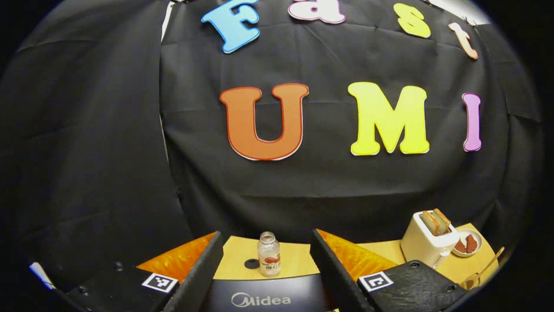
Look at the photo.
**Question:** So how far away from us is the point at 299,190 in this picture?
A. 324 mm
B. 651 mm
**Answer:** B. 651 mm

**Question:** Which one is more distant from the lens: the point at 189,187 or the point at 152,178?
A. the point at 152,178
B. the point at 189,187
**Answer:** B. the point at 189,187

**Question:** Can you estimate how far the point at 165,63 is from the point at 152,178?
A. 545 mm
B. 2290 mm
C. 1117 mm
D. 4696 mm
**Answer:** A. 545 mm

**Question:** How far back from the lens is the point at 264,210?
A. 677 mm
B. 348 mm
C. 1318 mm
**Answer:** A. 677 mm

